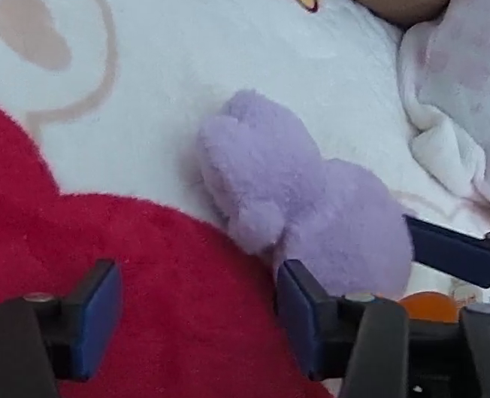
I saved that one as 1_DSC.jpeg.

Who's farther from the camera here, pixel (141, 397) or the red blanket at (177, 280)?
the red blanket at (177, 280)

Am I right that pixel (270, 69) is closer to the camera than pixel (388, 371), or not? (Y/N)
N

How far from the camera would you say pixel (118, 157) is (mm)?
196 mm

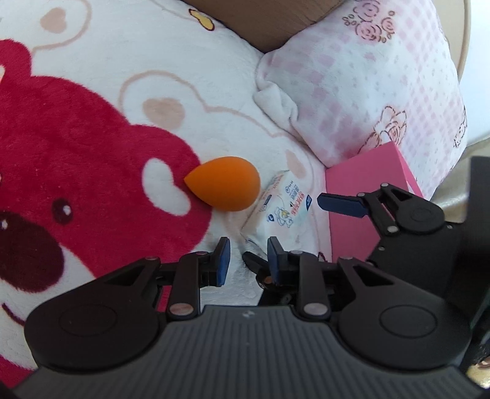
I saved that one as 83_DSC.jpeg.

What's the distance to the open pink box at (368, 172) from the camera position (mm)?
256 mm

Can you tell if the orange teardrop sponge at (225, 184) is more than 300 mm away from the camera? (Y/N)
N

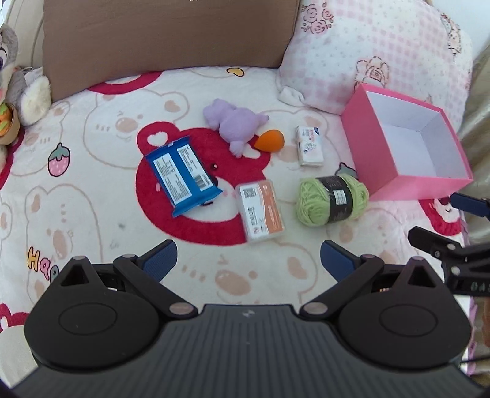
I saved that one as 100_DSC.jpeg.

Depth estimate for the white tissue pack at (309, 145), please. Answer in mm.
410 mm

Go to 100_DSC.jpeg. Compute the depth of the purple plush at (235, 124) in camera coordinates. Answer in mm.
385 mm

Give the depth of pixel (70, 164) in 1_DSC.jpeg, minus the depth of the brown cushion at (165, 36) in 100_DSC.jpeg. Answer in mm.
-192 mm

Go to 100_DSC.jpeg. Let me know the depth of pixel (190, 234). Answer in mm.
332 mm

